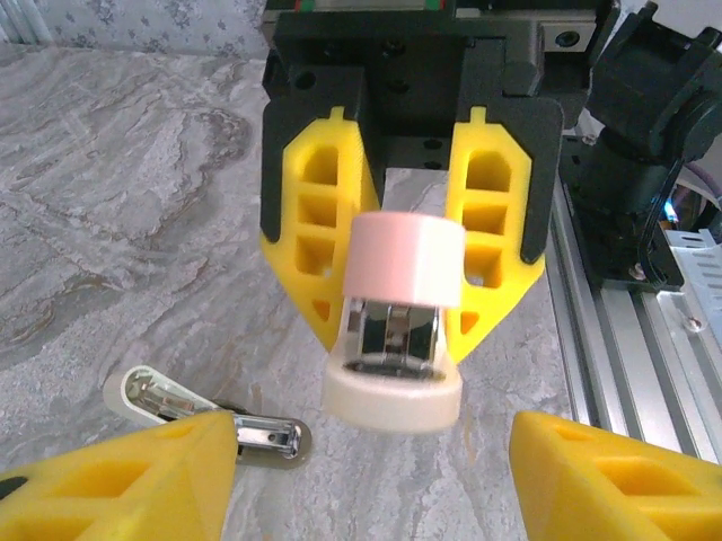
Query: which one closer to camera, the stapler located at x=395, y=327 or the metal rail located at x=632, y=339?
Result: It's the stapler.
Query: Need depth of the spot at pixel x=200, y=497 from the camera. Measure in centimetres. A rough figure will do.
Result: Around 8cm.
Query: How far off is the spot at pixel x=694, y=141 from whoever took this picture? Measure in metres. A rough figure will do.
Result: Depth: 0.29m.
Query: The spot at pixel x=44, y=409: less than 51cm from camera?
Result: yes
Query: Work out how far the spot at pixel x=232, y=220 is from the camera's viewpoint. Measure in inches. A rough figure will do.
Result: It's about 15in away.
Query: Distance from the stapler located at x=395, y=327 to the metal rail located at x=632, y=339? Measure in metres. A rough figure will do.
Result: Close to 0.29m.
